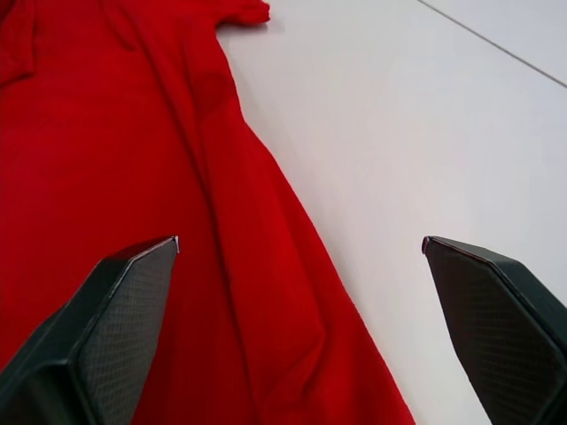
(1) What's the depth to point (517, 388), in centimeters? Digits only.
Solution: 6.3
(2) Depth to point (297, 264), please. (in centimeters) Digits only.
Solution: 14.3
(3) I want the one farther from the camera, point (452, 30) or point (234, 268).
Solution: point (452, 30)
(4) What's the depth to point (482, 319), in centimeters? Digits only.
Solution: 7.3
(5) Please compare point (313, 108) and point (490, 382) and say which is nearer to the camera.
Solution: point (490, 382)
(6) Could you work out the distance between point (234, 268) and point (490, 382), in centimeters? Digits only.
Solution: 9.5
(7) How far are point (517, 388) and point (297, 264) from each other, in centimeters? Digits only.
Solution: 8.9
